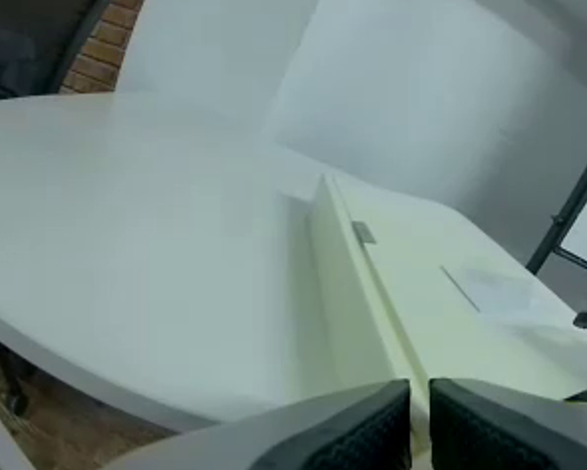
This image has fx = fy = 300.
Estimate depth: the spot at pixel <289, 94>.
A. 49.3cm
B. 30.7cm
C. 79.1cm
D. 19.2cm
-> C.
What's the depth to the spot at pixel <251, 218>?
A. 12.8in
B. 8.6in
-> A.
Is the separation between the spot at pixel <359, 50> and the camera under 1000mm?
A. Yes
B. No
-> A.
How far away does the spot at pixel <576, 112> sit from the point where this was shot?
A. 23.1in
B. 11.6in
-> A.
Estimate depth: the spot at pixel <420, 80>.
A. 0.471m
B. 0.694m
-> B.
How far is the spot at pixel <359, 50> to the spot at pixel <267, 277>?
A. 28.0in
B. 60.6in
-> A.
